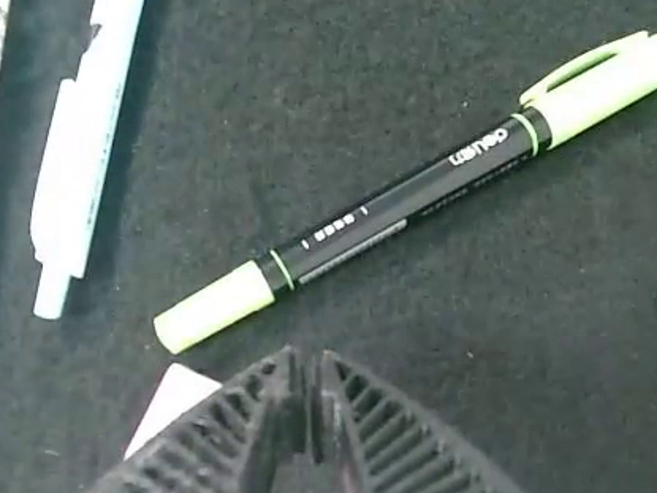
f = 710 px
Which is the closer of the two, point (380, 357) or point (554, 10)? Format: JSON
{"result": "point (380, 357)"}
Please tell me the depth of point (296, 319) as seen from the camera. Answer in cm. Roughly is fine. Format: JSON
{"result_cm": 17}
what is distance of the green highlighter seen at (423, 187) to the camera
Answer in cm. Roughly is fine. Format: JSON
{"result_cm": 17}
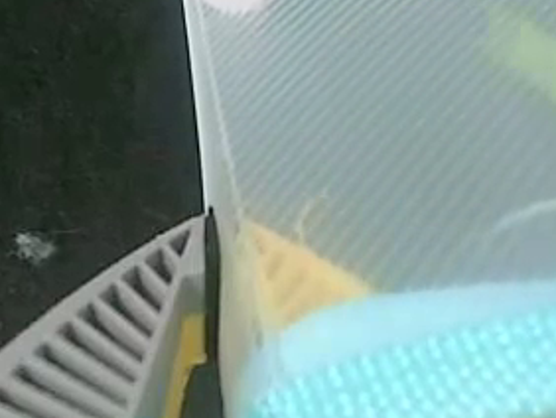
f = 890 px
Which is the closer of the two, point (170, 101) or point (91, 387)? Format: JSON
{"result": "point (91, 387)"}
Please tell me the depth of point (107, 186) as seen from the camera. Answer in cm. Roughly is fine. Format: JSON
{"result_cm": 32}
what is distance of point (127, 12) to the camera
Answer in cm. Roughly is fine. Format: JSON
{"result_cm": 32}
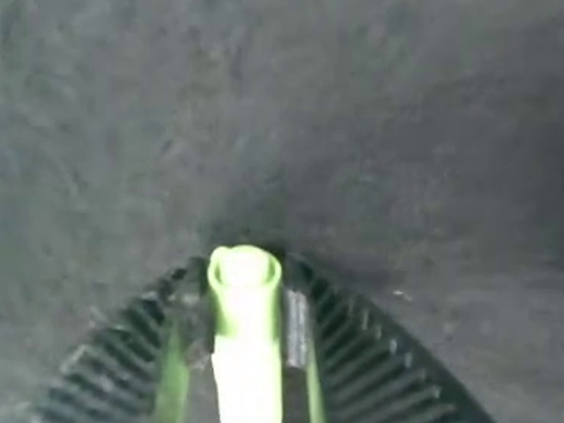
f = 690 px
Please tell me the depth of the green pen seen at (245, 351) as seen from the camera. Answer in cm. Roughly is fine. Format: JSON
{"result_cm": 13}
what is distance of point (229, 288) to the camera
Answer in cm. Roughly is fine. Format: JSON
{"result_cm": 12}
